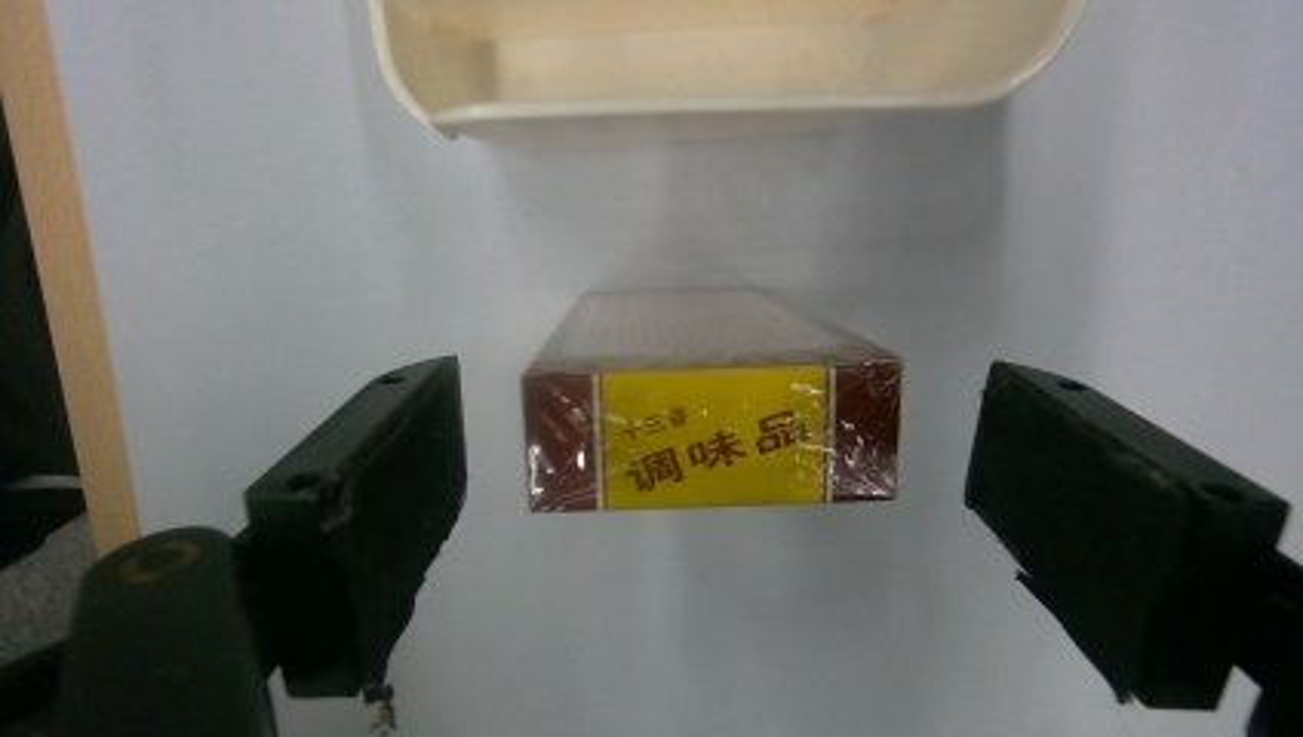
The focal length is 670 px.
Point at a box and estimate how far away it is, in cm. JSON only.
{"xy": [711, 403], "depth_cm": 10.1}
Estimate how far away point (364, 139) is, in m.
0.210
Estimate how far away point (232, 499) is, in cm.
22.9
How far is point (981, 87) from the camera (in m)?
0.122
